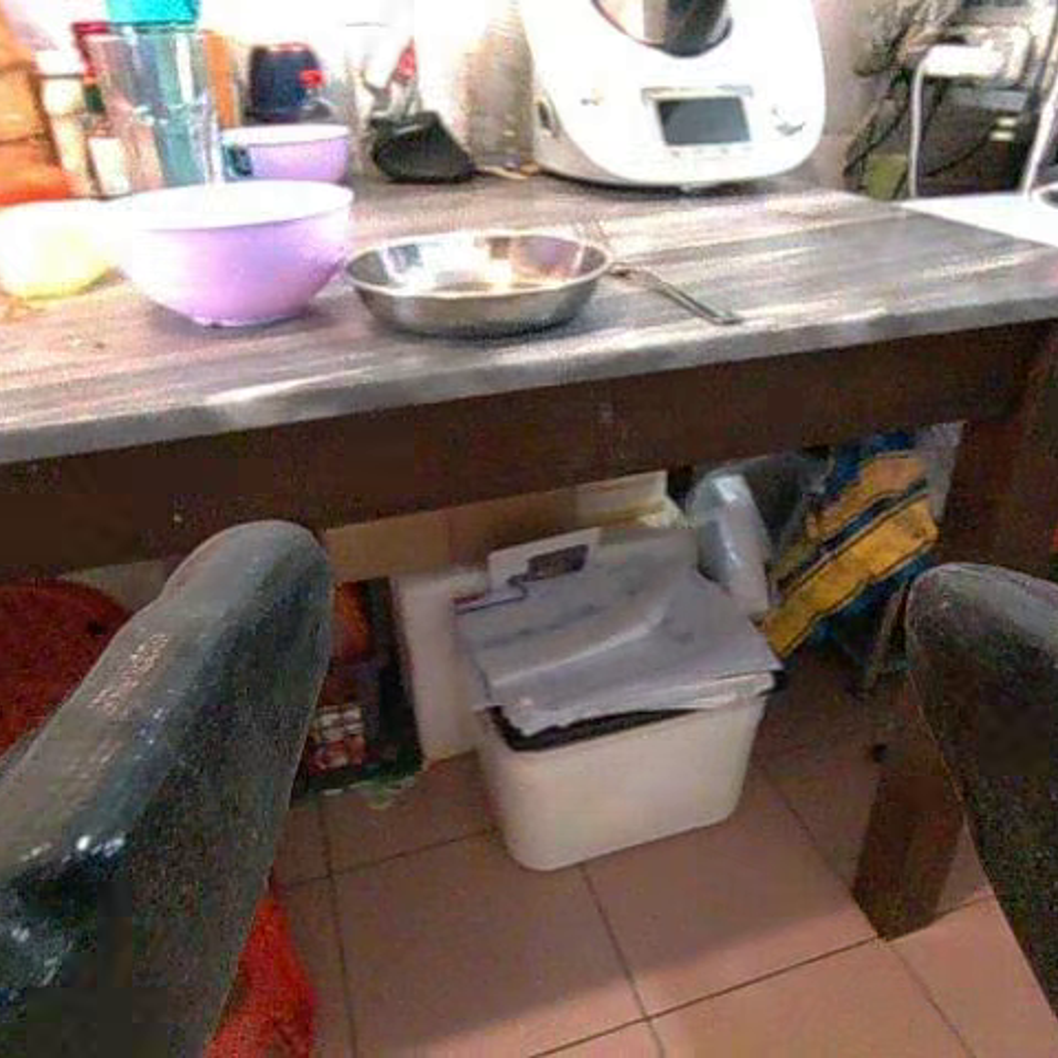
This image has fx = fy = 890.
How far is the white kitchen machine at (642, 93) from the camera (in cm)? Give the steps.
Actual size ≈ 28.6 cm
Opposite edges: (534, 93), (823, 93)
Size in the image = 823 − 534 = 289 px
Depth = focal length × actual size / size in the image = 890 × 28.6 / 289 = 88.1 cm
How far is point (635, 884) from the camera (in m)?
1.01
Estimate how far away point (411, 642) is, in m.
1.05
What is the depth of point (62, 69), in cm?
80.7
